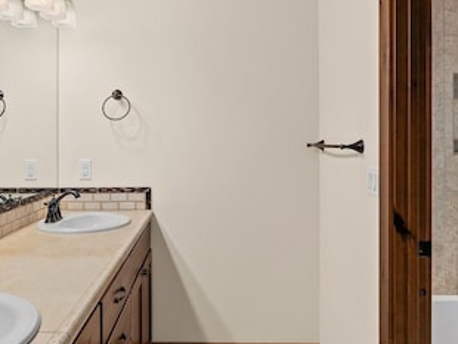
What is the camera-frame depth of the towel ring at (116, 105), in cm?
279.3
